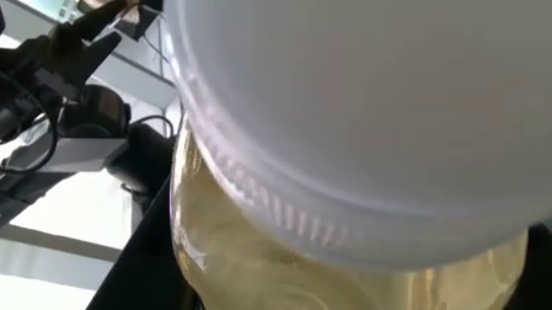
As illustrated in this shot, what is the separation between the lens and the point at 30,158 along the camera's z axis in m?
0.504

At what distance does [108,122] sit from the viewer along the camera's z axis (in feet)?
1.711

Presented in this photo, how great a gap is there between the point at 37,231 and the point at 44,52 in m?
1.691

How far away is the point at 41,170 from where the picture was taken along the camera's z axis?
50.4cm

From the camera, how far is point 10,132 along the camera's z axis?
484 mm

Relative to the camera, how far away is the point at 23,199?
54.5cm

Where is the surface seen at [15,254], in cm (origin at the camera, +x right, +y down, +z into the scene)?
(-112.3, 42.7, 175.8)

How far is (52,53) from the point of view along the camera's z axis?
1.535ft

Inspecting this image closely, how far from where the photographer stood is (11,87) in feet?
1.518

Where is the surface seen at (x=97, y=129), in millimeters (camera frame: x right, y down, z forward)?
(-225, -32, 513)

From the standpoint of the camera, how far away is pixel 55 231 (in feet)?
6.434

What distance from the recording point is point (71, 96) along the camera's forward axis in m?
0.469

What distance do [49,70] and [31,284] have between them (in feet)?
5.464

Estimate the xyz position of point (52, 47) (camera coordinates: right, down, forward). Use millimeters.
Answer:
(-259, -125, 470)

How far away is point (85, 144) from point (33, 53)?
120 millimetres
